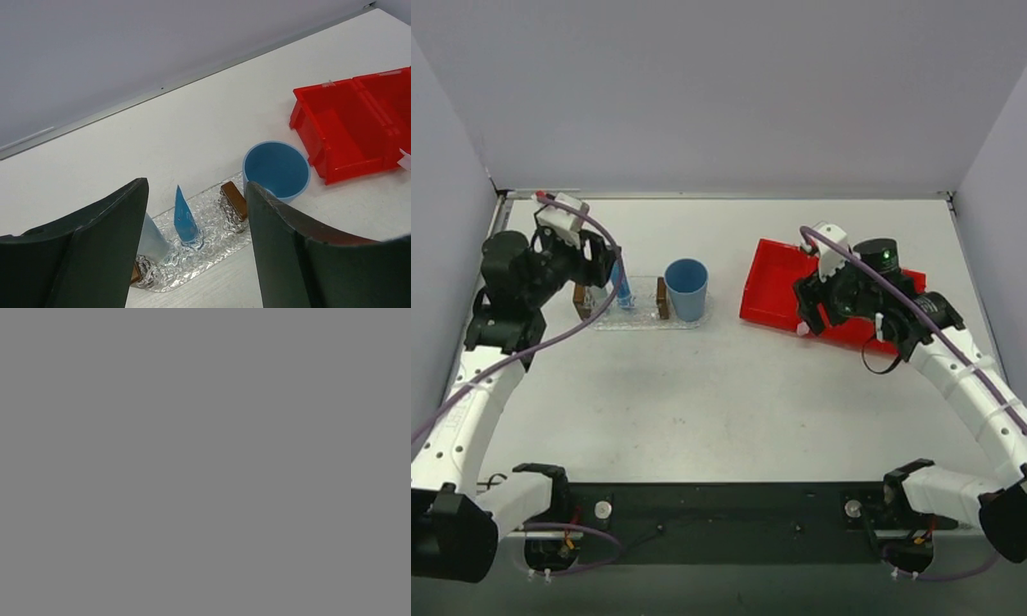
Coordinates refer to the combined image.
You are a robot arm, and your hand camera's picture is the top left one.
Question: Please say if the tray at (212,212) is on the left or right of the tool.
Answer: right

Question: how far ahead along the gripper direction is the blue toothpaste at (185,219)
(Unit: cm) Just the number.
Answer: 5.0

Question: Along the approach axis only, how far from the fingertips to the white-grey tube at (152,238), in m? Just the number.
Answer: 0.031

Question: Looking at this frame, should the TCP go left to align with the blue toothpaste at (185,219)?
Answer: Yes

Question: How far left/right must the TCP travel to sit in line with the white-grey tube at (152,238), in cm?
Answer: left: 5.5

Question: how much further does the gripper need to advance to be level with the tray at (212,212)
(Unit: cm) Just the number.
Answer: 12.0

